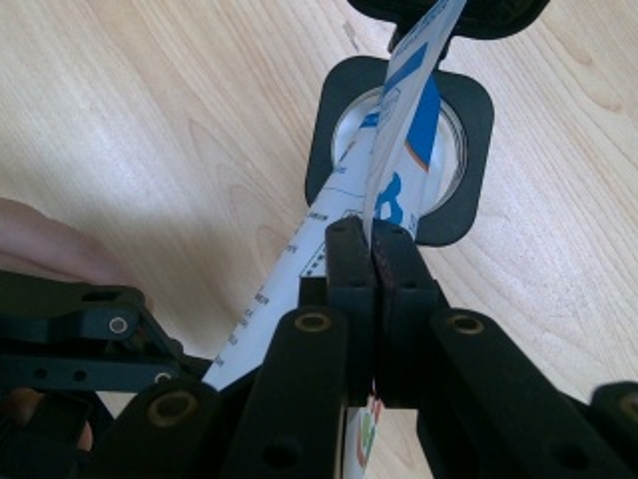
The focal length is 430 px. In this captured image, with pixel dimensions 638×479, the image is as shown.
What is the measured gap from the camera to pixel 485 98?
7.04 inches

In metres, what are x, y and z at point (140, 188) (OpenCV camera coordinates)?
(-0.107, -0.030, 0.261)

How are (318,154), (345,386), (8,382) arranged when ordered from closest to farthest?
1. (345,386)
2. (8,382)
3. (318,154)

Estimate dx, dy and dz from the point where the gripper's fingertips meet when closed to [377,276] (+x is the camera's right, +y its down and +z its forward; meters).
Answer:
(0.001, 0.001, -0.025)

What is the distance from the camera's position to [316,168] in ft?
0.589

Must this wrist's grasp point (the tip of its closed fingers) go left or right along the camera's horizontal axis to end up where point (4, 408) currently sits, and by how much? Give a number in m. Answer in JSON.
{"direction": "left", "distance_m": 0.117}

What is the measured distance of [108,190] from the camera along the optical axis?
0.856ft

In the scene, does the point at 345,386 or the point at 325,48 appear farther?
the point at 325,48

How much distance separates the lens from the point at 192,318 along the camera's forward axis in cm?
26.3

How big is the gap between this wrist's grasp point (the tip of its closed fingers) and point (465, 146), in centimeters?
9.7

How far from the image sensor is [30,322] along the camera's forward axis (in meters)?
0.115

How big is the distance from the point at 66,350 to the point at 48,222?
0.060m

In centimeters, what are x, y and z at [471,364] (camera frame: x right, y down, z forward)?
(2.2, 1.8, 6.2)

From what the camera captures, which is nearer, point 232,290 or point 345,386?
point 345,386

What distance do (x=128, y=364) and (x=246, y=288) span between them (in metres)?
0.134

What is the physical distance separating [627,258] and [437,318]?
25.5 cm

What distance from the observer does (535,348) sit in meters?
0.264

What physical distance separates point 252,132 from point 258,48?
1.98 inches

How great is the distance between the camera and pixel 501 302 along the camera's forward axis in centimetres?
26.3

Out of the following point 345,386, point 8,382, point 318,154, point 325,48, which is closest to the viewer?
point 345,386

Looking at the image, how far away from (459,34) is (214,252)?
17.4cm

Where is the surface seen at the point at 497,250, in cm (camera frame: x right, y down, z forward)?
(10.9, 0.7, 26.3)

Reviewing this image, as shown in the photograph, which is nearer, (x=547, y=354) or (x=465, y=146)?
(x=465, y=146)

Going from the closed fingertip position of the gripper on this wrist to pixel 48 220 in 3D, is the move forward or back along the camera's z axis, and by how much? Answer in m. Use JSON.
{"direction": "forward", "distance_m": 0.053}

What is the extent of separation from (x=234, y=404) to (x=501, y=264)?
23.5 centimetres

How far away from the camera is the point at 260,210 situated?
0.858 feet

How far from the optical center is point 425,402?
2.98 inches
